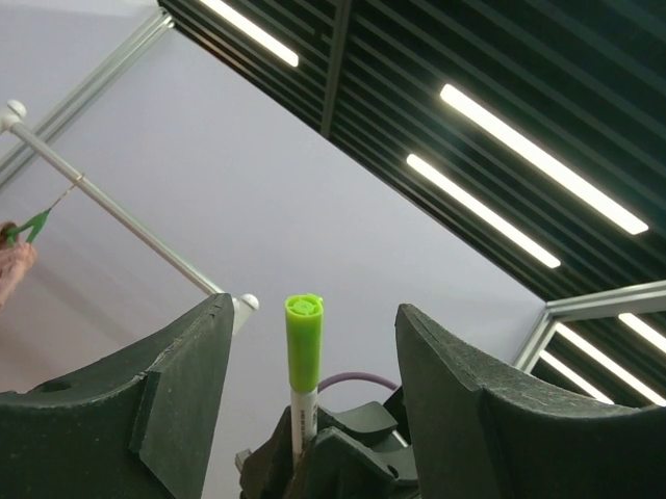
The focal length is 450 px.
From the viewpoint of this photo, the green cap is 137 millimetres away.
From the image, the width of the green cap is estimated at 10 millimetres.
